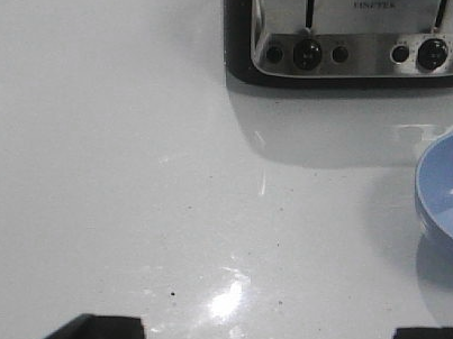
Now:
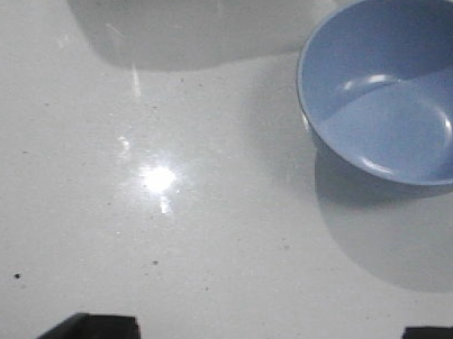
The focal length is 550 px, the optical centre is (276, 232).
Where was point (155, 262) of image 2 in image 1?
[280, 302]
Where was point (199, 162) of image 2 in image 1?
[323, 234]
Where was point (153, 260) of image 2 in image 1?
[278, 301]
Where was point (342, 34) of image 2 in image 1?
[452, 153]
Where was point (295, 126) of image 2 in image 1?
[402, 221]
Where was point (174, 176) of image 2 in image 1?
[302, 242]
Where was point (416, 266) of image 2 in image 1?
out of view
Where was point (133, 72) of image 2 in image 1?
[277, 163]
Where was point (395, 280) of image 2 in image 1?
out of view
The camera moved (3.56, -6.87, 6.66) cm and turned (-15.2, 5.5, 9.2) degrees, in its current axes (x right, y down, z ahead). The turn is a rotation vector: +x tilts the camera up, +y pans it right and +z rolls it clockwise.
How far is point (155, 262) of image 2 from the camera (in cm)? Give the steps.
In image 1: (280, 302)
Lens distortion: small
Without the rotation = (280, 302) rotated by (15.2, -5.5, -9.2) degrees = (226, 158)
Shift in y = 158 − 262 = -104 px
Pixels from centre = 158 − 232 = -74 px
Depth = (focal length × move down − pixels from centre × move ahead) / shift = (550 × (-6.87) − (-74) × 6.66) / (-104) = (-3778.5 − (-492.84)) / (-104) = -3285.66 / (-104) = 31.6 cm
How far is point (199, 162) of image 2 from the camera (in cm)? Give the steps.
In image 1: (323, 234)
Lens distortion: small
Without the rotation = (323, 234) rotated by (15.2, -5.5, -9.2) degrees = (258, 82)
Shift in y = 82 − 162 = -80 px
Pixels from centre = 82 − 232 = -150 px
Depth = (focal length × move down − pixels from centre × move ahead) / shift = (550 × (-6.87) − (-150) × 6.66) / (-80) = (-3778.5 − (-999)) / (-80) = -2779.5 / (-80) = 34.7 cm
